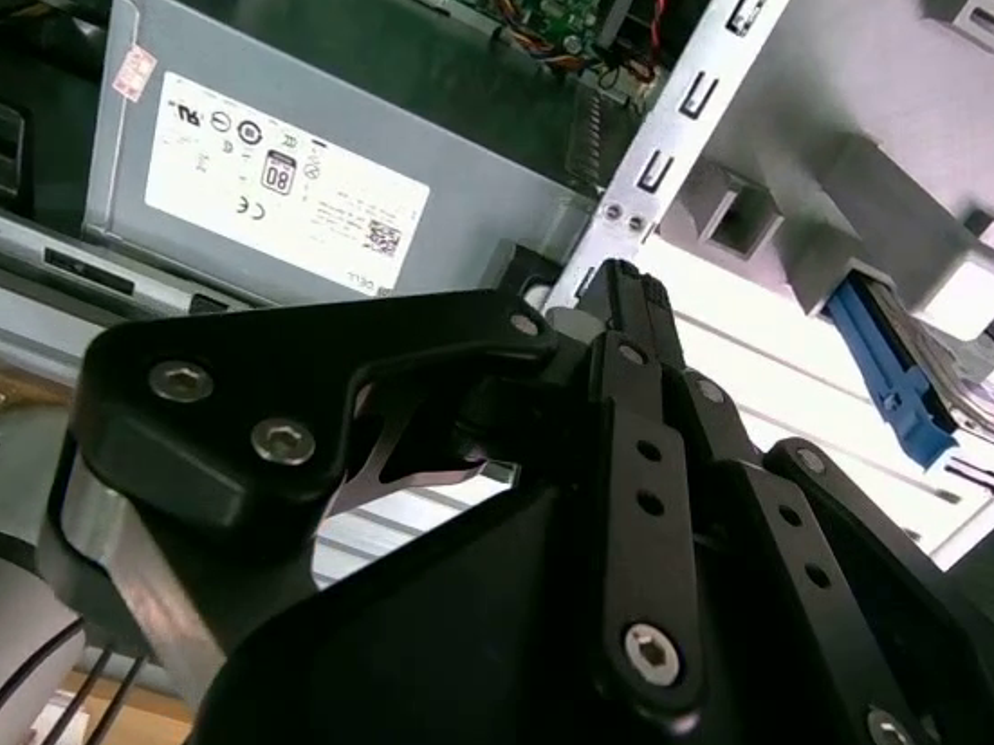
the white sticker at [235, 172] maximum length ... 7.7 centimetres
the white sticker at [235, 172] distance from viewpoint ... 20.7 centimetres
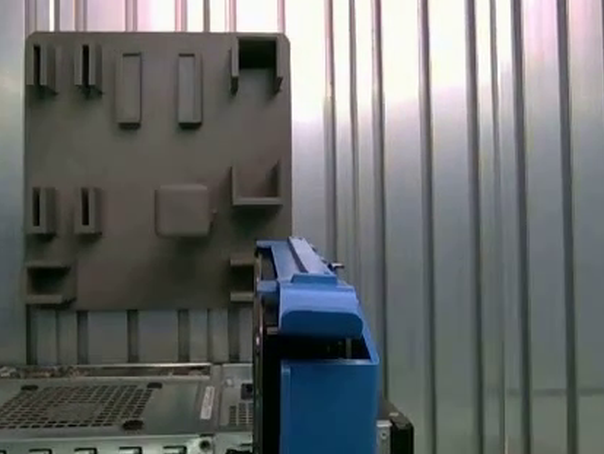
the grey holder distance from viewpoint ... 45.0 centimetres
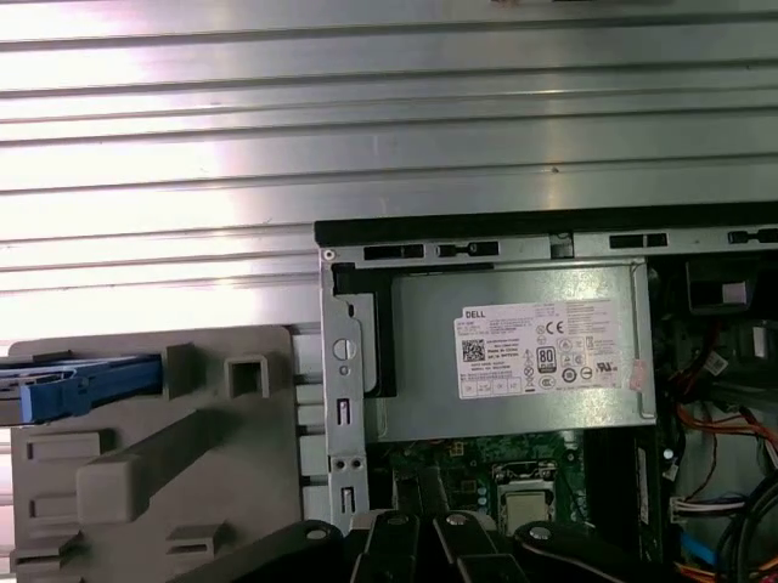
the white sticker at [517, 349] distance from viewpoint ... 22.3 centimetres
